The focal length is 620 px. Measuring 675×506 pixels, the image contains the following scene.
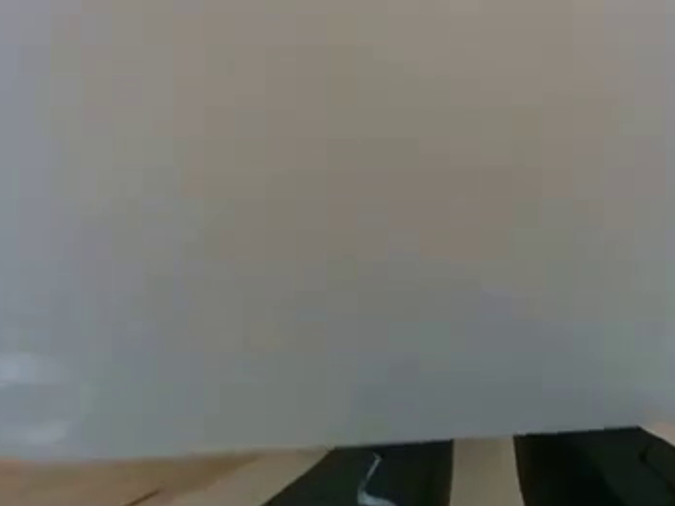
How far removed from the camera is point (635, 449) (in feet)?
0.217

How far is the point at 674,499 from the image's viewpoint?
55mm

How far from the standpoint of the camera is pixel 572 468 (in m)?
0.069

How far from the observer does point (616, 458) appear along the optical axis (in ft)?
0.211

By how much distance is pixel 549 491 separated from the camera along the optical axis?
7.8 centimetres

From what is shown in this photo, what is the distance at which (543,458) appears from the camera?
8.0cm

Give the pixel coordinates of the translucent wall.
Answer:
[420, 172]

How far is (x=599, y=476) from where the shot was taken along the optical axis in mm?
62

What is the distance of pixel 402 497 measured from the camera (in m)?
0.060
